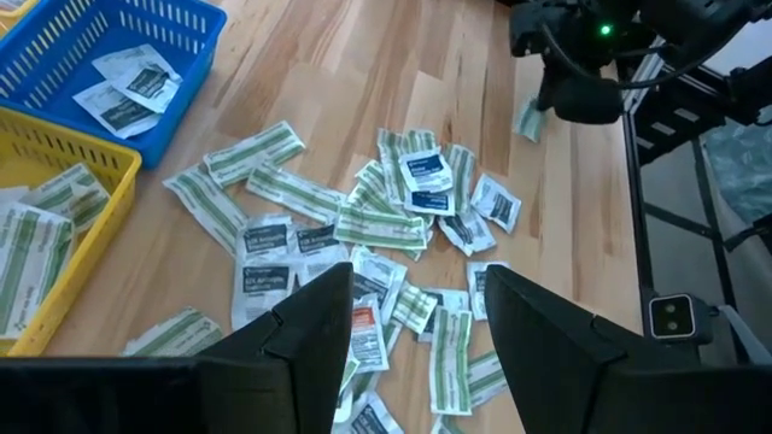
1. If this image were spun half a turn, would the gripper appear left of the small white packet seen at (465,228)?
no
2. Hooking the blue bin seen at (74,30) and towing it rightward across the picture would take it which way, away from the centre or toward the centre?
toward the centre
3. Coming at the small white packet seen at (465,228) from the side opposite the gripper: is that from the right or left in the image?
right
4. If I poke the blue bin seen at (74,30) on its left side, will it slide toward the centre of the photo?
yes
